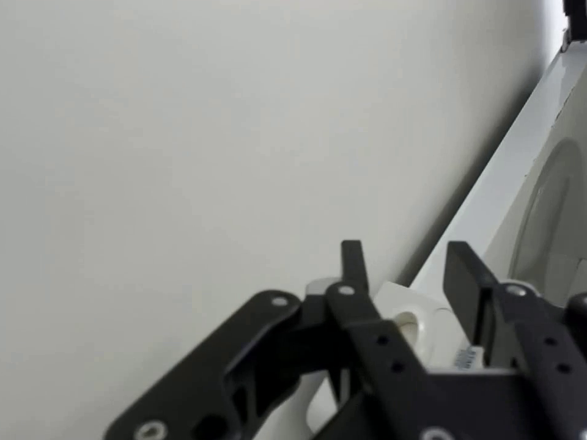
> Does the surface at <55, 134> appear closer to the camera than the surface at <303, 249> in this picture? Reply YES or NO.
YES
> Range to the surface at <78, 401> in cm?
Roughly 16.7cm.
> Compute the depth of the surface at <117, 60> in camera coordinates. Answer in cm.
Maybe 14.9cm.
> What depth does the camera see the surface at <313, 227> at in cm?
Estimated at 24.4cm.
> Checking: how far is the surface at <206, 310> from my camera right now in cm?
Approximately 20.3cm.
> Say whether the surface at <114, 172> is located less than 7cm from the camera that shot this. Reply YES or NO.
NO
